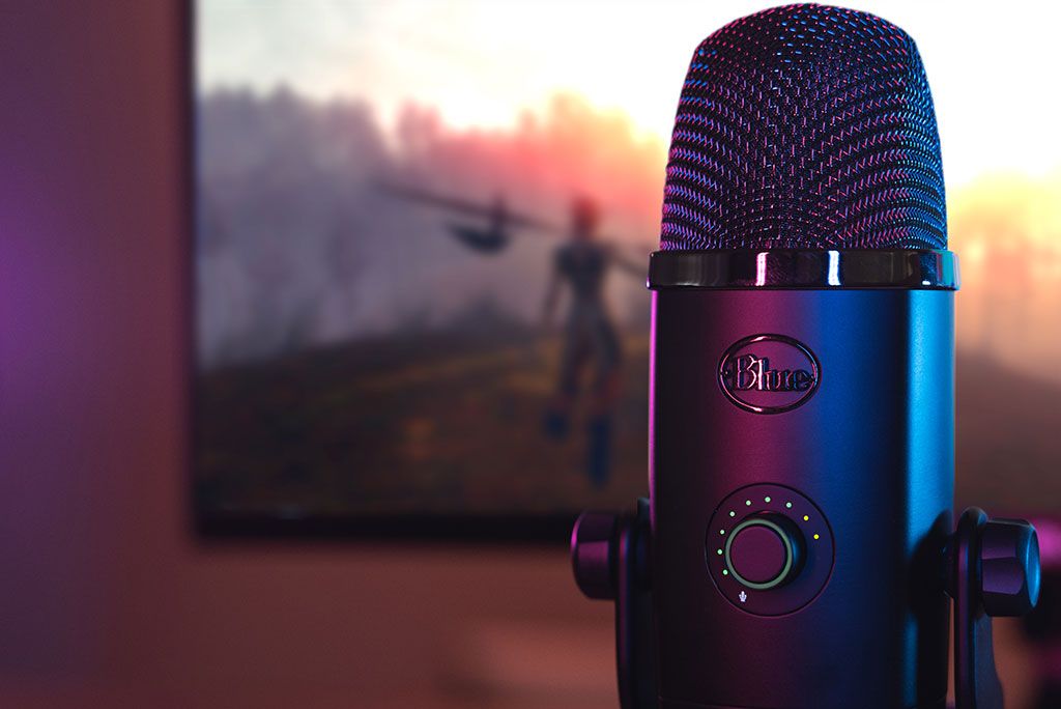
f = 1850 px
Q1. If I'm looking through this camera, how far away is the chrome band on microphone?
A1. 44.3 centimeters

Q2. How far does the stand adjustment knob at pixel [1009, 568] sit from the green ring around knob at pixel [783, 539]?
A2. 5.3 centimeters

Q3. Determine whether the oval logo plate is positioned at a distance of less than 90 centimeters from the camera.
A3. yes

